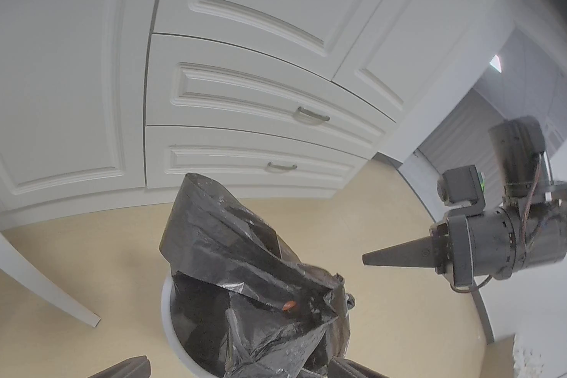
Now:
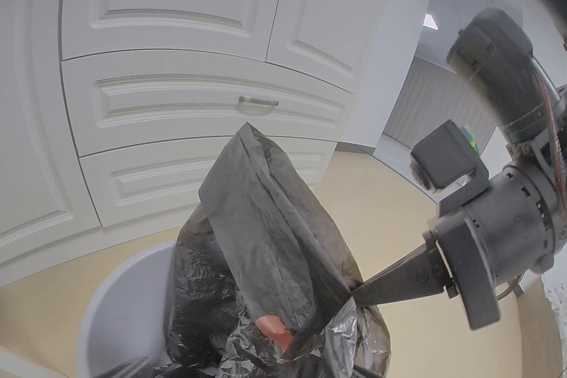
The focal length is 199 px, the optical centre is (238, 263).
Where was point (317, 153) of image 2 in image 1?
[348, 165]
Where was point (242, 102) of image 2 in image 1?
[299, 111]
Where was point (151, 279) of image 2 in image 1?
hidden
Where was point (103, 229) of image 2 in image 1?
[145, 190]
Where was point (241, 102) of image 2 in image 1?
[298, 111]
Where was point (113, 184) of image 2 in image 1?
[168, 155]
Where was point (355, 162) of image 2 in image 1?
[379, 173]
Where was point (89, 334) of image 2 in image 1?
[170, 292]
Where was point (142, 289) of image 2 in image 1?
hidden
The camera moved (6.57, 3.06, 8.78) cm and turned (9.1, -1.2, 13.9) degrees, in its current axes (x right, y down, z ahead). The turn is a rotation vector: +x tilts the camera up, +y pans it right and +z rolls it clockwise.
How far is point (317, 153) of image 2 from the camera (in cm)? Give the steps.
In image 1: (348, 165)
Lens distortion: too large to triangulate
Depth ≈ 62.8 cm
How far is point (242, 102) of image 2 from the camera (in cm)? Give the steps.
In image 1: (299, 111)
Lens distortion: too large to triangulate
Depth ≈ 37.8 cm
